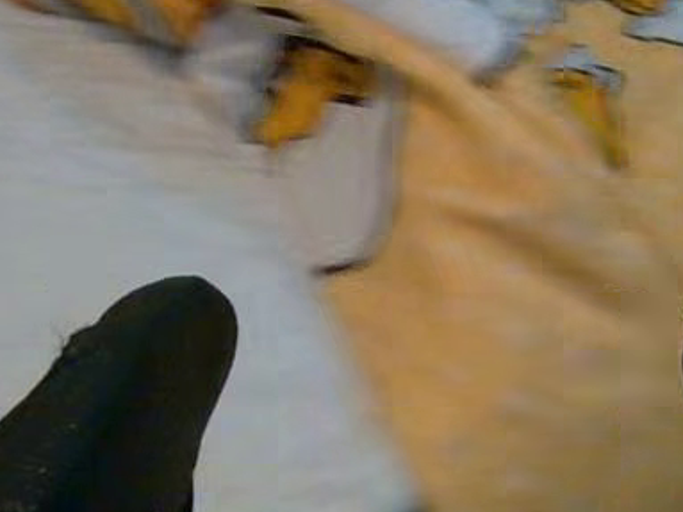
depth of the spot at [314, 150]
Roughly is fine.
~0.44 m
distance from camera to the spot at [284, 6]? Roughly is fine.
~0.42 m
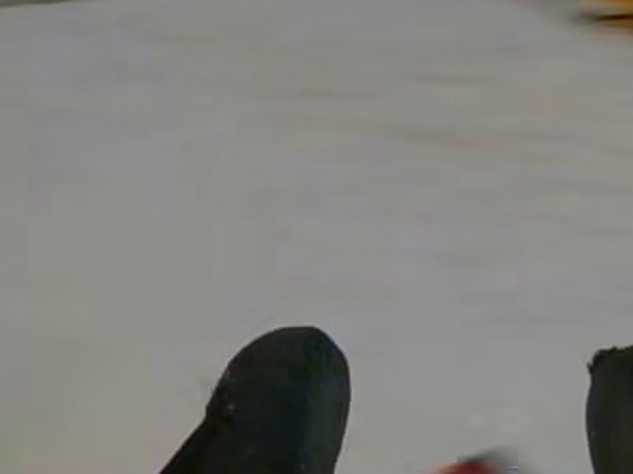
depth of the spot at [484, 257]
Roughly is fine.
~0.49 m
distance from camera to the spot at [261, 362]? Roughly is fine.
~0.09 m
